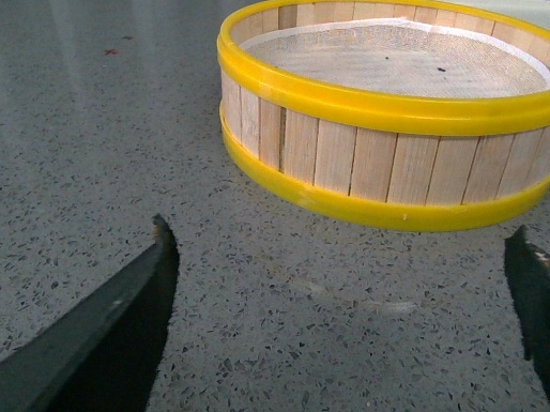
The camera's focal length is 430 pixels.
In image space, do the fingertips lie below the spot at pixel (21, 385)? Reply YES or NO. NO
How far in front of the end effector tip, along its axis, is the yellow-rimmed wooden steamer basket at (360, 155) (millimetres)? 86 millimetres
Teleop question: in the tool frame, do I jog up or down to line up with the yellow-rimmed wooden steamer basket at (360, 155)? down
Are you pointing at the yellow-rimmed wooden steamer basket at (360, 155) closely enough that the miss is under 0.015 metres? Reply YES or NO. NO
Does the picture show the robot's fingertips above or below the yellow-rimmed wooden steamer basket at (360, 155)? below
